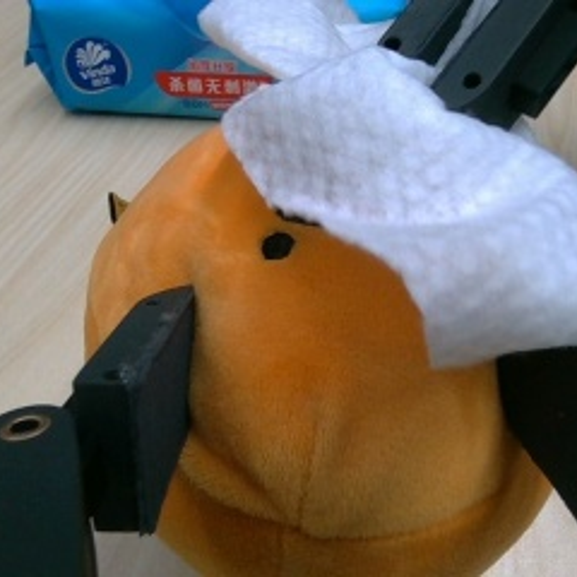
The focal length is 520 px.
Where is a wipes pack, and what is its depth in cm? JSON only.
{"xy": [126, 54], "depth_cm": 26.5}
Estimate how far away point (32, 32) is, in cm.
26.6
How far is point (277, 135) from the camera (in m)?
0.087
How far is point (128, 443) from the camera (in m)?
0.064
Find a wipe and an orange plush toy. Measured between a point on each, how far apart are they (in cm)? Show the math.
Wipe: pixel (532, 270), depth ≈ 7.4 cm
Orange plush toy: pixel (340, 219), depth ≈ 8.4 cm
Offset across the image ≈ 2.8 cm
Depth offset = 8.4 - 7.4 = 1.0 cm
Distance = √(offset across the image² + depth offset²) = √(2.8² + 1.0²) = 3.0 cm
